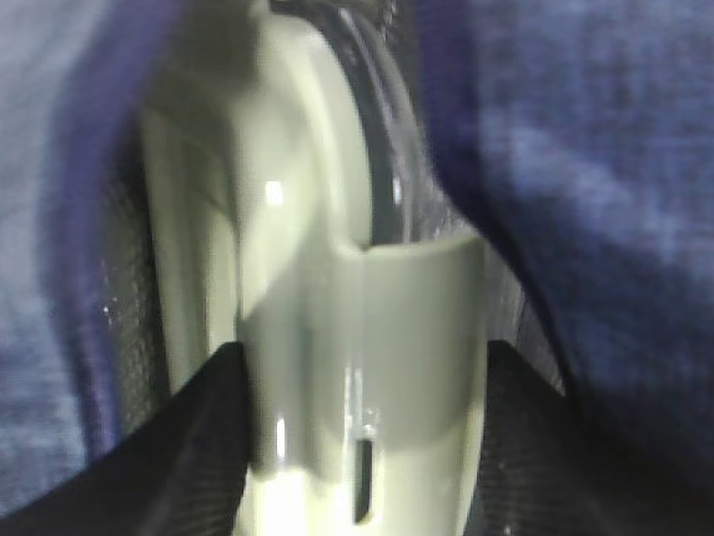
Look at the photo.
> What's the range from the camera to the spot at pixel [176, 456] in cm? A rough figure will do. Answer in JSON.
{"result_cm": 8}
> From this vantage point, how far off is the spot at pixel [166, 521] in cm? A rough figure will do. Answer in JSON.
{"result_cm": 7}
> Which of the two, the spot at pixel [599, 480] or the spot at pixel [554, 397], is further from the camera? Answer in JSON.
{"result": "spot at pixel [554, 397]"}
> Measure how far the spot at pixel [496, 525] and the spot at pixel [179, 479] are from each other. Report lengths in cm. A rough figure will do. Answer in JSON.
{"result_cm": 6}
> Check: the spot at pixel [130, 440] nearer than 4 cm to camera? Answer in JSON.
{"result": false}
